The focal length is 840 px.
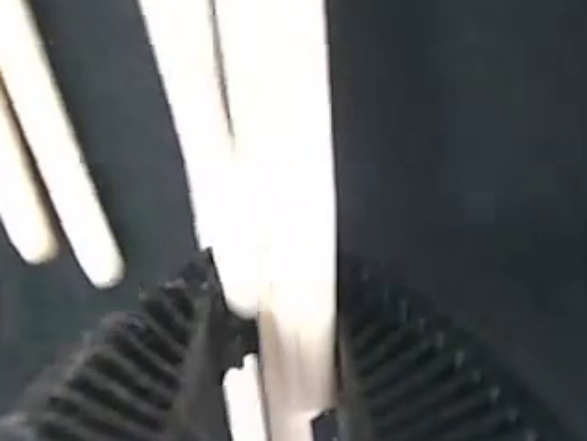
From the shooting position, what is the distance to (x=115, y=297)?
0.481 ft

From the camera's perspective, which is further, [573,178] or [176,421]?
[573,178]

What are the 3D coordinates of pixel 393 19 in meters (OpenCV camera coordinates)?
(0.015, -0.031, 0.127)

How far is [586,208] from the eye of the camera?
14.3 cm

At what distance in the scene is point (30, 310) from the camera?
0.147 meters

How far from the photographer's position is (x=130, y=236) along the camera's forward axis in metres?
0.142

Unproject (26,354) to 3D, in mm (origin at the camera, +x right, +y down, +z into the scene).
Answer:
(-46, 23, 150)

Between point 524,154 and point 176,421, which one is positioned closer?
point 176,421

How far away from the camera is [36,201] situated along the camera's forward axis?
135mm

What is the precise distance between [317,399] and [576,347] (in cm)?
5.3

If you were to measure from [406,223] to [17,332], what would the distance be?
0.226ft

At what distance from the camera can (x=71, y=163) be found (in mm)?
131

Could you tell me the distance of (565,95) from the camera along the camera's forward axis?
13.4 cm

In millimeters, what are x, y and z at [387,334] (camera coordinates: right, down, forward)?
(12, 15, 111)

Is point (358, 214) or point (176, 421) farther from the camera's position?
point (358, 214)

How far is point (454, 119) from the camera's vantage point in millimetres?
135

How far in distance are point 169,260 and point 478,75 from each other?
0.196 feet

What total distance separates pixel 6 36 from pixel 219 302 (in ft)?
0.161

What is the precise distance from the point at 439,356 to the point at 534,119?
0.162 ft

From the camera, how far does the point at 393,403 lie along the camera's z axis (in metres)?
0.100
